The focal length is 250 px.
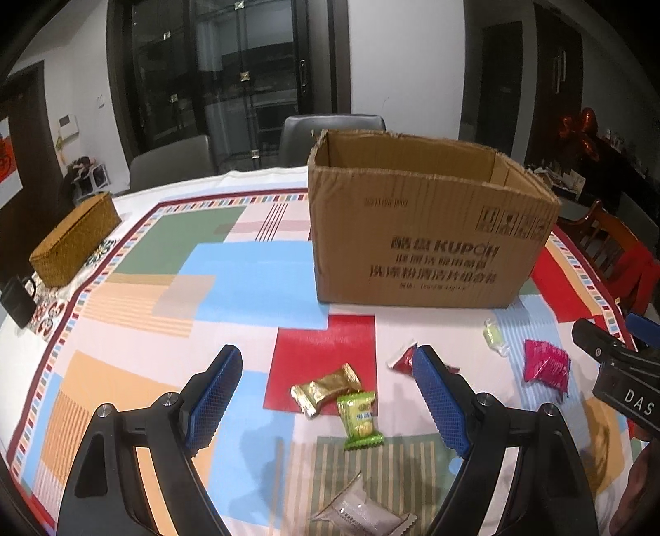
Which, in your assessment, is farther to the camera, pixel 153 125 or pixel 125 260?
pixel 153 125

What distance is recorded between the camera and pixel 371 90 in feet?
3.259

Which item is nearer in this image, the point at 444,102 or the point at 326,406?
the point at 326,406

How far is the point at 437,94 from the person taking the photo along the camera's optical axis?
95.3cm

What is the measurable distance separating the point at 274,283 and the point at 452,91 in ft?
4.468

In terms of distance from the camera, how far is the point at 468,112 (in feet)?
8.269

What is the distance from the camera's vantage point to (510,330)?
23.0cm

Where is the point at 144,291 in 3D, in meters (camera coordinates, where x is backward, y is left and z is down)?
(-0.300, 0.265, 0.016)

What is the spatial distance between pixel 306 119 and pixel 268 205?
0.529 meters

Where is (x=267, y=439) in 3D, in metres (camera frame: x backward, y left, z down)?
(-0.172, 0.048, 0.129)

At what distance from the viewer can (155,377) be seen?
0.207m

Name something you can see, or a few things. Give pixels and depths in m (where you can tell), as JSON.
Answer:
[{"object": "red wrapped sweet", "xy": [403, 358], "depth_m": 0.208}, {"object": "white packet", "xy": [363, 513]}, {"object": "worktop", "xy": [135, 289], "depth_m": 0.304}, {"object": "green packet", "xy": [359, 419], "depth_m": 0.172}, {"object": "open cardboard box", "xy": [420, 231], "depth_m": 0.193}, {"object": "woven basket", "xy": [74, 243]}]

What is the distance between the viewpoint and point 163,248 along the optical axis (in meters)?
0.379

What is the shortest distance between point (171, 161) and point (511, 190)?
36.06 inches

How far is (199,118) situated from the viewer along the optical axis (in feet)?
3.913

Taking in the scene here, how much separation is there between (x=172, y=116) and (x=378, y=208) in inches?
71.64

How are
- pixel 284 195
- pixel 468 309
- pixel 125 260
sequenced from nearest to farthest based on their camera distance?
pixel 468 309 < pixel 125 260 < pixel 284 195

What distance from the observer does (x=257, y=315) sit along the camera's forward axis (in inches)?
10.47
